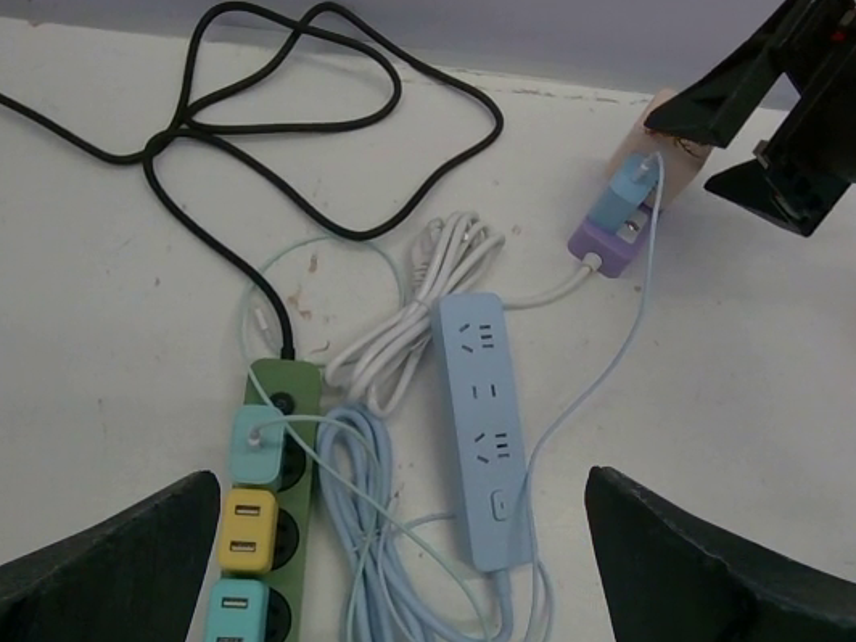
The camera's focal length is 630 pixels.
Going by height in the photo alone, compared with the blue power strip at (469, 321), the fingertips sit lower.
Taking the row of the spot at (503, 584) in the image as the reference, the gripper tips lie above it.
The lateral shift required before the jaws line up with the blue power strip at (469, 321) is 29 millimeters to the right.
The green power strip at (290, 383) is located 259 millimeters from the end effector's fingertips.
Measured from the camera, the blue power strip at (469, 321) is 404 millimeters away.
